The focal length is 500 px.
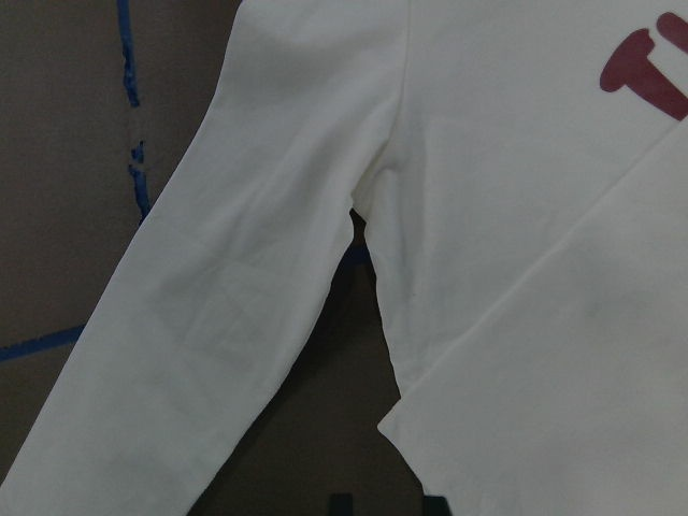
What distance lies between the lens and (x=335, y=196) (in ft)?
0.890

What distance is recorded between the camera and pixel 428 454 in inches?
9.34

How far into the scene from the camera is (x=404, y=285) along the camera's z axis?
252 mm

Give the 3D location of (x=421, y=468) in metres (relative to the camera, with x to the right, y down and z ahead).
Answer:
(0.037, 0.101, 0.237)

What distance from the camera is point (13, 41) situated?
405 millimetres

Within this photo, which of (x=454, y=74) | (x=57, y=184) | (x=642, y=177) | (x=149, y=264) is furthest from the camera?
(x=57, y=184)

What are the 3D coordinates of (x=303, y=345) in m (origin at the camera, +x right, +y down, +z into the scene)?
(-0.022, 0.048, 0.266)

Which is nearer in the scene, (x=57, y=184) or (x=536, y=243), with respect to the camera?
(x=536, y=243)

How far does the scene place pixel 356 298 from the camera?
0.860ft

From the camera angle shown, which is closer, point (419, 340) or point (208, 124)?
point (419, 340)

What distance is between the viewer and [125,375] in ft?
1.008

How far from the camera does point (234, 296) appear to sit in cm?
29.0

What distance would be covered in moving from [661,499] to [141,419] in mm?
269

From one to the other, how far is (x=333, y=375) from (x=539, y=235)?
12.4 cm

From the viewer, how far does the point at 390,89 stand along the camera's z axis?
0.274 metres

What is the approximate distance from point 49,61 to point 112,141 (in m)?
0.105

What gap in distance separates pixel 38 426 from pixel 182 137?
214 millimetres

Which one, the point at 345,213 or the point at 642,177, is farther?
the point at 345,213

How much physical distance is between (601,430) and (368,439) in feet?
0.347

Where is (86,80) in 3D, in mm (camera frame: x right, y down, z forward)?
(-190, -130, 365)

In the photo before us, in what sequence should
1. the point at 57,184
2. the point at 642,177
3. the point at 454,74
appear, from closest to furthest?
the point at 642,177
the point at 454,74
the point at 57,184

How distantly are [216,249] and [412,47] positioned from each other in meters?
0.161

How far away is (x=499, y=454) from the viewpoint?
8.91 inches
